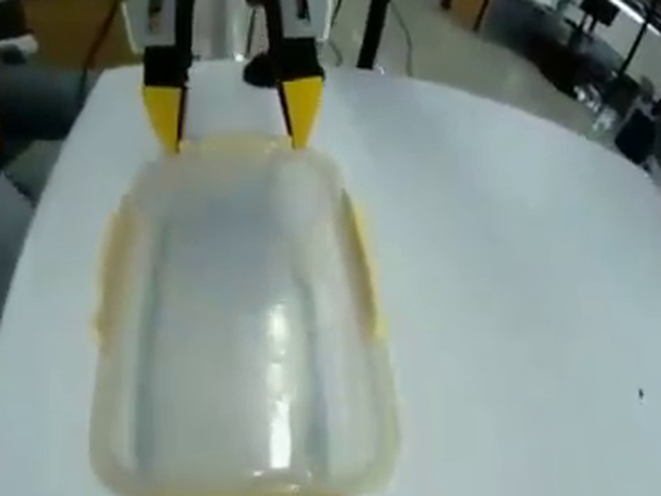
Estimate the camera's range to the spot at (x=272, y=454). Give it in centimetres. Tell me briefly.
About 15.4 centimetres from the camera.
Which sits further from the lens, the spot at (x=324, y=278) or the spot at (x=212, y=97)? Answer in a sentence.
The farther one is the spot at (x=212, y=97).
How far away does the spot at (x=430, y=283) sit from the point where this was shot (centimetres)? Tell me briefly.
30.3 centimetres.
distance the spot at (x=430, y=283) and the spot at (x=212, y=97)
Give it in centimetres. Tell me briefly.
31.0 centimetres
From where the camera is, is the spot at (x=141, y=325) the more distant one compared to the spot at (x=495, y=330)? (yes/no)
No
